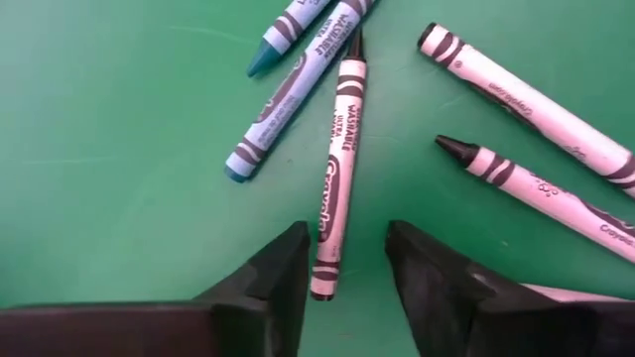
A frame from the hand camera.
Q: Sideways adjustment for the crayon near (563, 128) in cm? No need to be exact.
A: Right: 5cm.
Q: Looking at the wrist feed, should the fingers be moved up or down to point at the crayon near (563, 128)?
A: Up.
